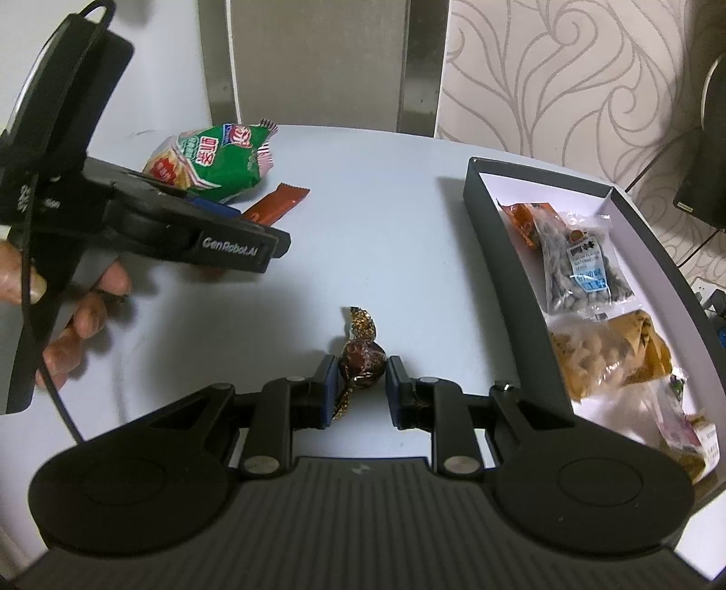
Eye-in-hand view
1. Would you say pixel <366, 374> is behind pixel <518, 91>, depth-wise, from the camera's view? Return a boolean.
false
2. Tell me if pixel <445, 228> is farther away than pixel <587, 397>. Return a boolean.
true
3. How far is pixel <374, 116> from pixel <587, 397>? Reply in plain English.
The estimated distance from pixel <587, 397> to pixel <374, 116> is 45.5 cm.
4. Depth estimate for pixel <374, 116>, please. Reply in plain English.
Pixel <374, 116> appears at a camera distance of 46.3 cm.
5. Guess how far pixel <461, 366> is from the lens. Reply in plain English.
In camera coordinates, pixel <461, 366> has a depth of 17.6 cm.
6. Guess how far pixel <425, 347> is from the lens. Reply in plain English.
The distance from the camera to pixel <425, 347> is 18.5 cm.
